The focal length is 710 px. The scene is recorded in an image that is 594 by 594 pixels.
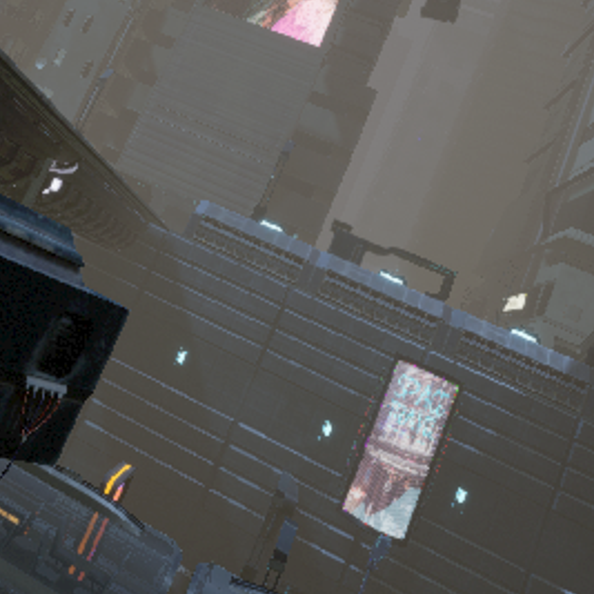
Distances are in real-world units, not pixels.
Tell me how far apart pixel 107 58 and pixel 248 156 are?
41.6ft

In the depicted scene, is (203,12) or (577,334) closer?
(203,12)

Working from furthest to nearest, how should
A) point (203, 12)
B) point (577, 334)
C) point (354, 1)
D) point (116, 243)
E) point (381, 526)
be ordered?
point (577, 334), point (354, 1), point (203, 12), point (381, 526), point (116, 243)

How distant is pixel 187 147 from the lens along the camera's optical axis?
43.5 metres

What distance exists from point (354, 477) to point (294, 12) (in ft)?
154

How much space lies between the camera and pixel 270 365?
3186 centimetres

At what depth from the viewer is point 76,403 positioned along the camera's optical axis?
5.34 meters

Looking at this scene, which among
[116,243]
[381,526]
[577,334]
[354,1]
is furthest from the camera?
[577,334]

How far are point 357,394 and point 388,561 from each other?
20.0 ft

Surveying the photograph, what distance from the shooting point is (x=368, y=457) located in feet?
105

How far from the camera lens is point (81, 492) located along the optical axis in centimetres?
1529

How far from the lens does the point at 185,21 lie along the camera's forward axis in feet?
144

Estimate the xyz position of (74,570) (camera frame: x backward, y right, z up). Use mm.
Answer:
(-18184, -5462, -6357)

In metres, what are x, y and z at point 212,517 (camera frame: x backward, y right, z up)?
(-31.67, -3.77, -8.63)

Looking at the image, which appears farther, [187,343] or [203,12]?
[203,12]

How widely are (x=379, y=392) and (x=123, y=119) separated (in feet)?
86.8

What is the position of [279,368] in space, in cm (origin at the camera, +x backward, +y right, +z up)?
(-3187, -100, -275)

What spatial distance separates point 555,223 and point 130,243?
38625 mm

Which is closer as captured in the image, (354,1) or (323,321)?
(323,321)

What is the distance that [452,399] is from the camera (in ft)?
104

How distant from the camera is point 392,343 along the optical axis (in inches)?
1263

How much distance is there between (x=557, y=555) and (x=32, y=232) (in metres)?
31.1

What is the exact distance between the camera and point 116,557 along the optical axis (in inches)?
1121
